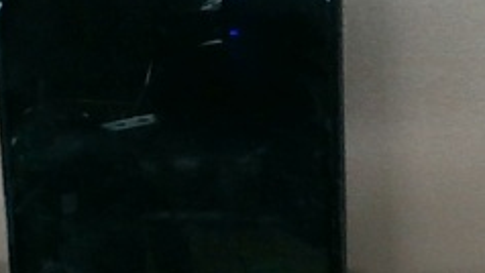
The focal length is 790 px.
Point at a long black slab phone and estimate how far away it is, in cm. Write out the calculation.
Location: (172, 239)
Edge pixels: (8, 245), (344, 240)
Apparent size = √((344 − 8)² + (245 − 240)²) = 336 px
Real size ≈ 6.9 cm
Distance from the camera = focal length × real size / apparent size = 790 × 6.9 / 336 = 16.2 cm
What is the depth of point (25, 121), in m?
0.16
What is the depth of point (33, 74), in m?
0.16
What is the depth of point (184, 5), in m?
0.15
